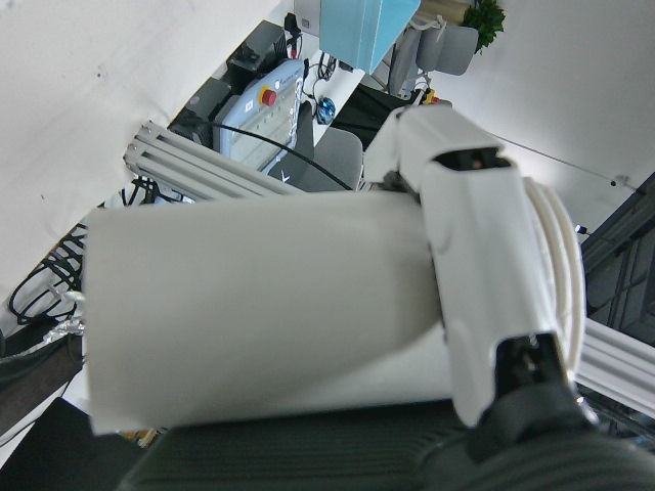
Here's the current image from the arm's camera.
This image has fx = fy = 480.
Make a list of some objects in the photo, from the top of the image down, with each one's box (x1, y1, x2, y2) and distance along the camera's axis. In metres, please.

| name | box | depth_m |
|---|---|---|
| light blue box | [319, 0, 421, 74] | 1.015 |
| aluminum profile | [124, 122, 303, 200] | 0.609 |
| aluminum profile | [576, 319, 655, 418] | 0.472 |

